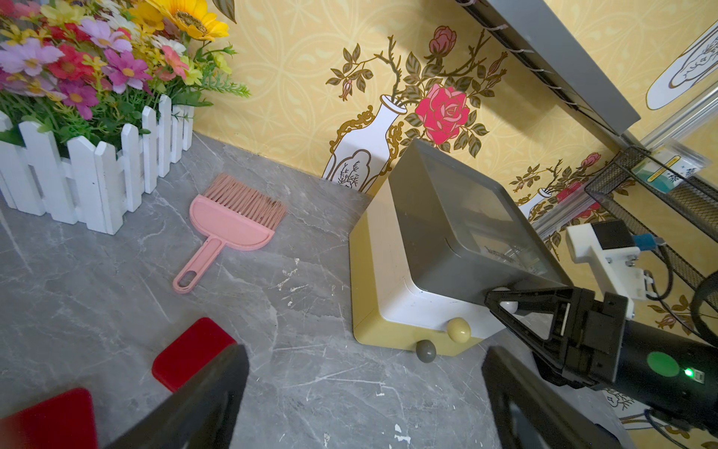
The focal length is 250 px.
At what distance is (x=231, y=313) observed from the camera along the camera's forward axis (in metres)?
0.307

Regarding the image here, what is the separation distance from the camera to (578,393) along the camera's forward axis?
530 millimetres

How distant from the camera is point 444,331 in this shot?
0.358m

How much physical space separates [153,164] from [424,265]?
0.366m

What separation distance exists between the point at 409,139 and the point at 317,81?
23.0 centimetres

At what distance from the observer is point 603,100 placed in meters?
0.390

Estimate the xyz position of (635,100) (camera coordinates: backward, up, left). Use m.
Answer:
(-0.583, 0.256, -0.642)

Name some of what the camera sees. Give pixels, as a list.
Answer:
- drawer (458, 229)

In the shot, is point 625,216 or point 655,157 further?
point 625,216

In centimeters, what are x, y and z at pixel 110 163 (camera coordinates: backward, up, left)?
(-24.3, 4.9, 24.5)

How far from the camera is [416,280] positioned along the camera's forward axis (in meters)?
0.275

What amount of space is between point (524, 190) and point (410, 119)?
44.4 centimetres

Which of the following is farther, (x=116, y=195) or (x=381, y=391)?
(x=381, y=391)

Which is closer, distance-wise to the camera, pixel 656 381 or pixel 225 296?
pixel 656 381

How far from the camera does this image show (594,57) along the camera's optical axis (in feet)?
1.657

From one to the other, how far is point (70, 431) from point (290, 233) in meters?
0.290

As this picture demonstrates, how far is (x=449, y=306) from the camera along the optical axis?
1.010ft

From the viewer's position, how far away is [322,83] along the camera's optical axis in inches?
18.32
